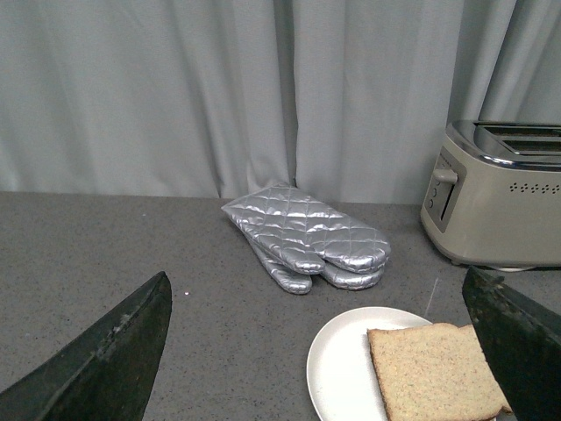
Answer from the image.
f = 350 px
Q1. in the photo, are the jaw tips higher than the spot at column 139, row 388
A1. yes

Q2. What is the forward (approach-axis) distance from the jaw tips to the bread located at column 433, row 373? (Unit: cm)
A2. 15.3

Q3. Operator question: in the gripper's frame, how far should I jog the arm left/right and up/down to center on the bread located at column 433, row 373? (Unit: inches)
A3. 5.9 to the right and 10.2 down

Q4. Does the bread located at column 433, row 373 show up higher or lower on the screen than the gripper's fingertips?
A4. lower

